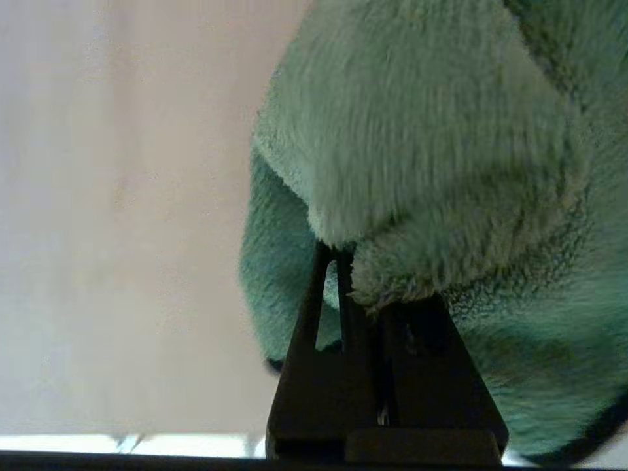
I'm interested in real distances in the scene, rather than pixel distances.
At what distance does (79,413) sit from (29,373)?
25mm

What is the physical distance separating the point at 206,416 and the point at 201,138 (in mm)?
106

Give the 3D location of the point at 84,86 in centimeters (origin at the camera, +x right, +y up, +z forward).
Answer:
(-7.7, 5.0, 14.5)

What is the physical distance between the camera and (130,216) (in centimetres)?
15.2

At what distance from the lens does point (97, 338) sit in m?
0.162

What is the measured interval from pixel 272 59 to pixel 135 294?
0.314 ft

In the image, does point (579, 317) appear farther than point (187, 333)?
No

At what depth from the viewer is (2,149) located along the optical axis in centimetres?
15.2

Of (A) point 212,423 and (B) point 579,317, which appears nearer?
(B) point 579,317

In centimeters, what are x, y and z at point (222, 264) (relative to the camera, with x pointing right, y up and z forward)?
(-3.3, -1.0, 15.2)

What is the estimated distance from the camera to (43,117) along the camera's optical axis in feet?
0.487

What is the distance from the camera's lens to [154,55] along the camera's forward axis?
141mm

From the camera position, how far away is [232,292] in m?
0.154

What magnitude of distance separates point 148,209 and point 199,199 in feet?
0.061

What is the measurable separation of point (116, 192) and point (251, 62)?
0.065 metres

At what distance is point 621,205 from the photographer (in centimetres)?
12.1

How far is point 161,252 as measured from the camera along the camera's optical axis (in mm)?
153

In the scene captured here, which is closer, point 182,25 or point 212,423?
point 182,25

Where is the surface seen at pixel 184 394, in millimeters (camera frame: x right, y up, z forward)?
(-50, -61, 164)

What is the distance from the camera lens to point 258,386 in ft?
0.527

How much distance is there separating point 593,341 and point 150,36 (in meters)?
0.174
